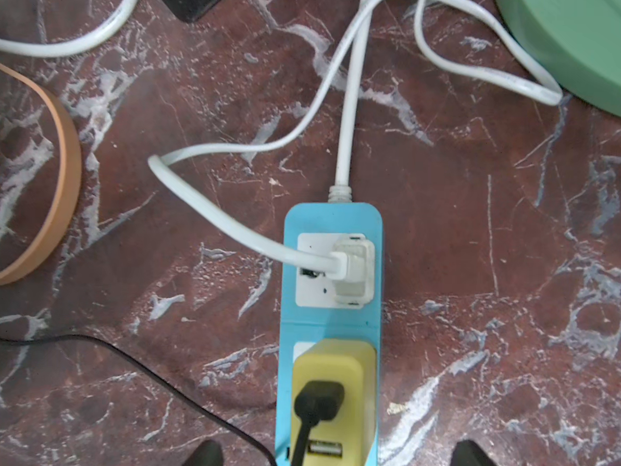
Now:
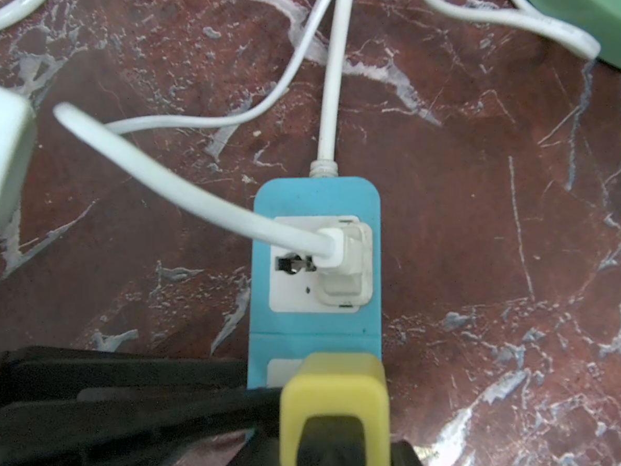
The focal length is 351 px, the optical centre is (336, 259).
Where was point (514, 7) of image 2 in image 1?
[504, 48]
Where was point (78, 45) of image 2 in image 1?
[146, 64]
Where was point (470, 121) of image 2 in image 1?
[458, 143]
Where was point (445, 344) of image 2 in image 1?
[422, 325]
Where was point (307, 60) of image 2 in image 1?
[328, 91]
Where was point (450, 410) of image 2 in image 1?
[422, 377]
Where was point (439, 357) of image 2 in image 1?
[416, 335]
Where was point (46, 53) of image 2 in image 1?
[120, 70]
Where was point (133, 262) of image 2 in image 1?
[182, 242]
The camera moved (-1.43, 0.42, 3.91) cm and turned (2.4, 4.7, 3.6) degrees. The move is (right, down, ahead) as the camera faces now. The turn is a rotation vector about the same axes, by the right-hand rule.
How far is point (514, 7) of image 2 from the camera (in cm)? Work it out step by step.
Match in image 1: (504, 48)
Lens distortion: small, but non-square pixels can throw off triangulation
Depth by eye ≈ 16.7 cm
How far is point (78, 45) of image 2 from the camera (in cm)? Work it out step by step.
Match in image 1: (146, 64)
Lens distortion: small, but non-square pixels can throw off triangulation
Depth by eye ≈ 18.8 cm
